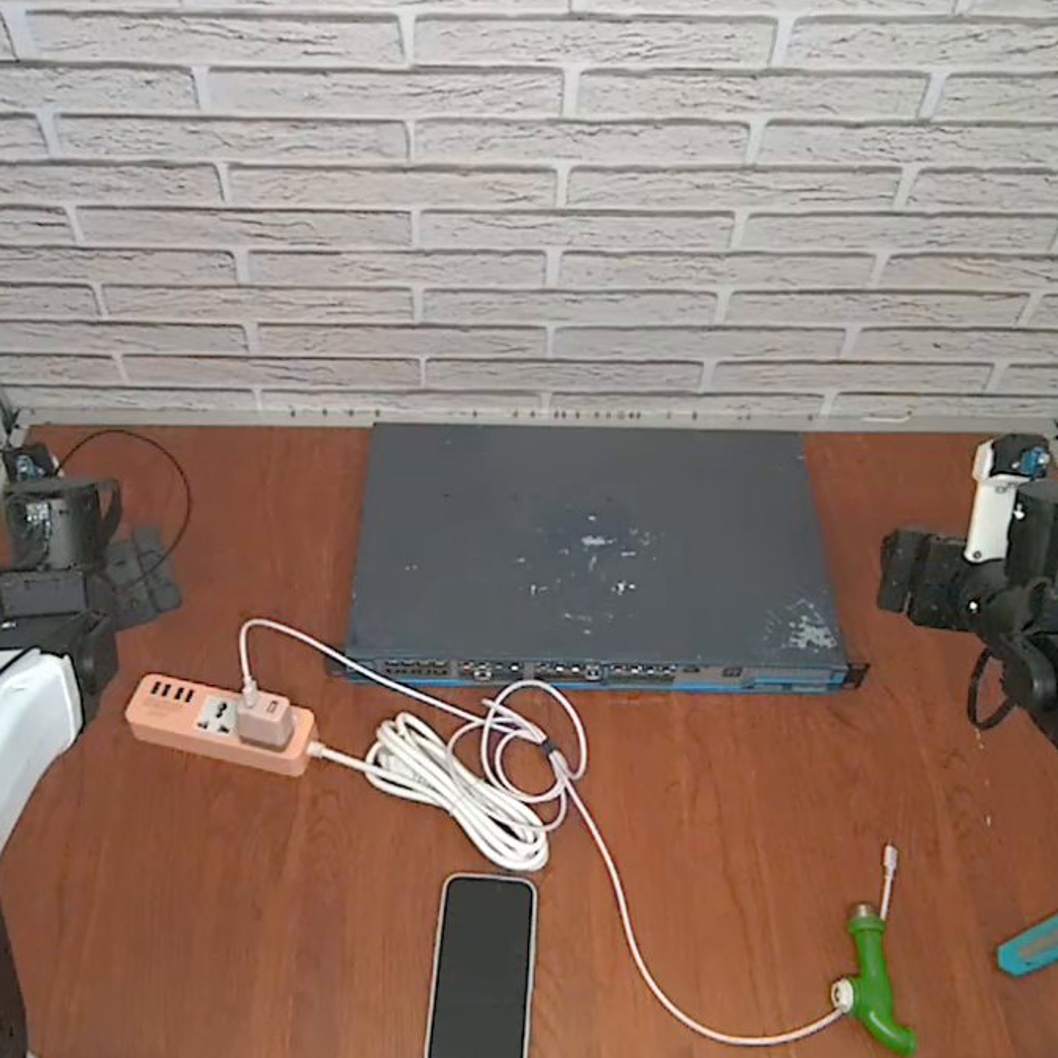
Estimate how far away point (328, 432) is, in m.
1.23
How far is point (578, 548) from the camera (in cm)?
107.3
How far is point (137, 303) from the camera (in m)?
1.15
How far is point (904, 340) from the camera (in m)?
1.19
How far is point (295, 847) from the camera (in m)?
0.93
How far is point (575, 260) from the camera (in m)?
1.11
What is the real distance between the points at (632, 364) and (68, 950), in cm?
76.9
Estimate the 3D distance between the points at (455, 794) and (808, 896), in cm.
29.2
